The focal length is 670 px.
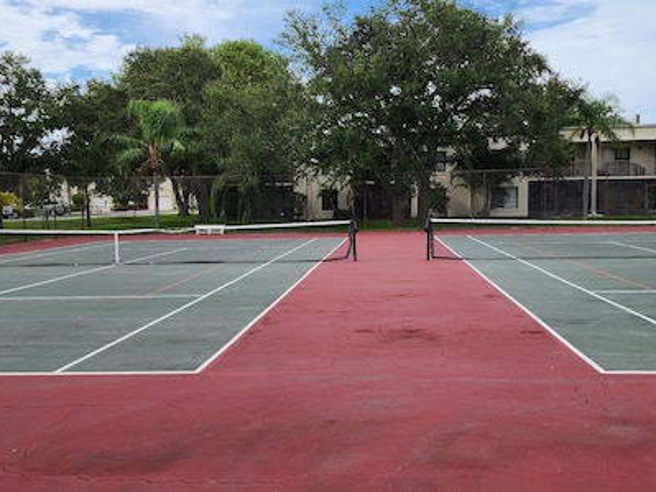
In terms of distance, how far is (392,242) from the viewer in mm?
28461

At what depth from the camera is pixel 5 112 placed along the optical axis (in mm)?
38569

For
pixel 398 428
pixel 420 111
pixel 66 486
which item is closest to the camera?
pixel 66 486

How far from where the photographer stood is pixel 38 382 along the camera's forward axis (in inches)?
276

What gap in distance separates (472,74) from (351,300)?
25717mm

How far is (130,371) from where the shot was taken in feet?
24.2

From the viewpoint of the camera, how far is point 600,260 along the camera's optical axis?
1914 cm

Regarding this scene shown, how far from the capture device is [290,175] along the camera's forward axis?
40.2 metres

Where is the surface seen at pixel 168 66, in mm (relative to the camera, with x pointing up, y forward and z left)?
(13079, 49354, 11621)

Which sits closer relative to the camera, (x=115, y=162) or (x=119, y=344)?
(x=119, y=344)

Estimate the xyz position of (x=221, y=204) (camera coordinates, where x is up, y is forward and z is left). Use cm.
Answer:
(300, 4929, 778)

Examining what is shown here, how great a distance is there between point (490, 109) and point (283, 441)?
35.6 metres

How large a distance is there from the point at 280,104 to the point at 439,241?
1372 cm

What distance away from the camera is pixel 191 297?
1322 cm

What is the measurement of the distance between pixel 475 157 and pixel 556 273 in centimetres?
2746

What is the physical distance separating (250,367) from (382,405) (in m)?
2.02

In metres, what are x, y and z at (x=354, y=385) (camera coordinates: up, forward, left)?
(-1.37, 6.60, -0.26)

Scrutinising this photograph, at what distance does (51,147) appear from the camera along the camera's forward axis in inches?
1631

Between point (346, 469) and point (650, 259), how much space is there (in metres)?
17.5

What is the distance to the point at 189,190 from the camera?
1779 inches

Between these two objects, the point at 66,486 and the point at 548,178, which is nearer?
the point at 66,486

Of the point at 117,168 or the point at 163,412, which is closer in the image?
the point at 163,412

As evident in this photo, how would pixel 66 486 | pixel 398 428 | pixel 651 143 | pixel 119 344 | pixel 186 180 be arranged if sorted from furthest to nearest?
1. pixel 651 143
2. pixel 186 180
3. pixel 119 344
4. pixel 398 428
5. pixel 66 486
